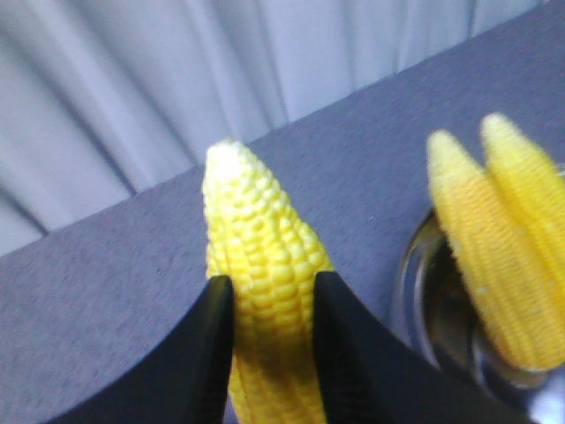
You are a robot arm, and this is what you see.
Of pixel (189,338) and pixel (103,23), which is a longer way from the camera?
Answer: Of pixel (189,338) and pixel (103,23), the camera is farther from pixel (103,23).
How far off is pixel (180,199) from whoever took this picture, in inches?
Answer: The z-distance from the camera to pixel (180,199) is 23.0 inches.
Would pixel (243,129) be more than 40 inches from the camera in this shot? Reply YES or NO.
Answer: NO
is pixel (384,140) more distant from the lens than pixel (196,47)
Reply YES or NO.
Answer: YES
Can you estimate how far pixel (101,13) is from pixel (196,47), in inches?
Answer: Measured point to point, pixel (196,47) and pixel (101,13) are 3.9 inches apart.
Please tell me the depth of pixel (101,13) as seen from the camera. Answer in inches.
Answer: Pixel (101,13) lies at roughly 16.9 inches from the camera.
